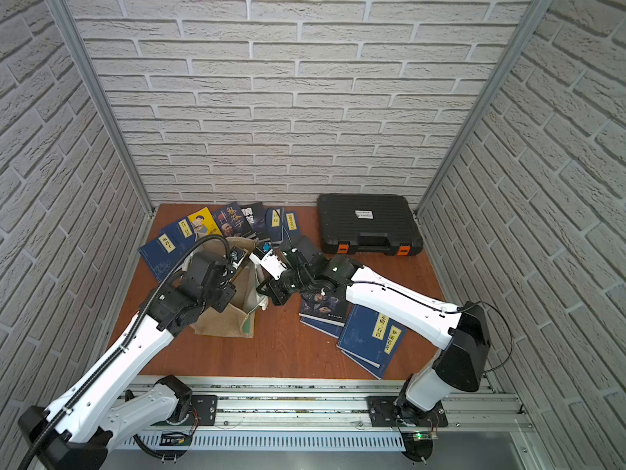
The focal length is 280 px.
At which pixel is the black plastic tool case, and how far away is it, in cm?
(361, 223), 110.1 cm
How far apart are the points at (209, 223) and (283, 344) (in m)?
0.556
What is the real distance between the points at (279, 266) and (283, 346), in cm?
32.9
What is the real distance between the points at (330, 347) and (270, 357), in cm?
18.6
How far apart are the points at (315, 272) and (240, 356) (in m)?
0.429
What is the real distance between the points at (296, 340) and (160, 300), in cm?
52.2
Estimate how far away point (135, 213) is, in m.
1.167
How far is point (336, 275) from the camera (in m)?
0.544
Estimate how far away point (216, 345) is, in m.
0.874
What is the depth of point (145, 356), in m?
0.449
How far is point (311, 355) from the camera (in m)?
0.854
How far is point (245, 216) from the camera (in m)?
1.174
